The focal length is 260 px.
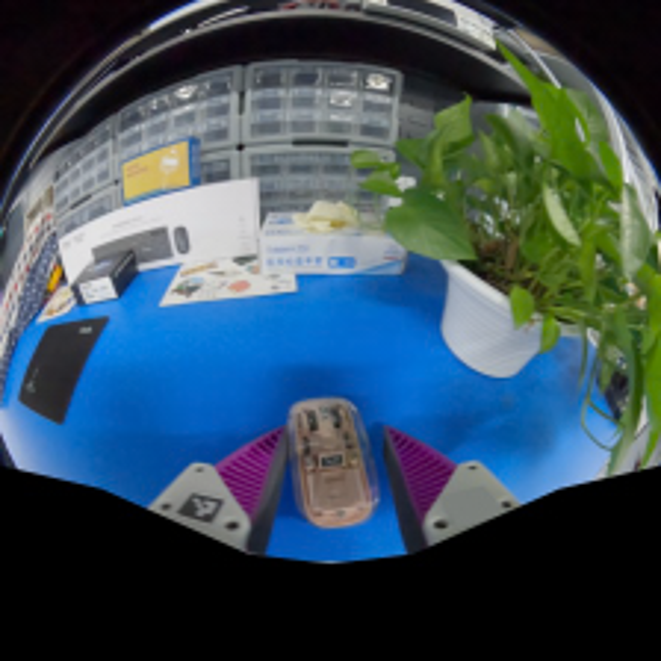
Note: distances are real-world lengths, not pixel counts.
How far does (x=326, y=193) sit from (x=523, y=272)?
380mm

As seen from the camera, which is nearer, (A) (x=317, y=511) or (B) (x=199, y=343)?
(A) (x=317, y=511)

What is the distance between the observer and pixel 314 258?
0.373 metres

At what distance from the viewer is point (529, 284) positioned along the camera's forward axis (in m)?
0.179

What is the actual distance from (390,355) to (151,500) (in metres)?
0.278

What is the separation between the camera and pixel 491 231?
0.871 feet

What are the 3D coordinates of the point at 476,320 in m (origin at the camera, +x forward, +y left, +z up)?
(0.220, -0.139, 0.009)

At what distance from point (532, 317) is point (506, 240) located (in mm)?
130

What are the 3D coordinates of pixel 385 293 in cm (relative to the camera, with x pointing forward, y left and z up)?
(36.5, -7.8, 5.2)

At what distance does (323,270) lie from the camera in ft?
1.270

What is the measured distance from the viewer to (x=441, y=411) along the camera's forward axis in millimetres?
221

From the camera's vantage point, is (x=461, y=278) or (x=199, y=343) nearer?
(x=461, y=278)

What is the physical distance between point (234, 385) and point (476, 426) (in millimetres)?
238

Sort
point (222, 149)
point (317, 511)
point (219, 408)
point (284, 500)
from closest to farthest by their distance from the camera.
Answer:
point (317, 511) → point (284, 500) → point (219, 408) → point (222, 149)

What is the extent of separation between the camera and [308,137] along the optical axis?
361mm

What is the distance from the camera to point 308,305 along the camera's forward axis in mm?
335

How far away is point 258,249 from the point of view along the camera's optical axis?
43.1 cm

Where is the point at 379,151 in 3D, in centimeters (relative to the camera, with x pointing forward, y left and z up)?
(39.4, -9.0, 33.3)

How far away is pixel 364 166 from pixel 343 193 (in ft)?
0.817

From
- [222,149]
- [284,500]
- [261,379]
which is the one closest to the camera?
[284,500]

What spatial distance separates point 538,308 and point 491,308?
0.050 m

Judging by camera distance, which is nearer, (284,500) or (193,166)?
(284,500)

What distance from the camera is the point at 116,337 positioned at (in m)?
0.269
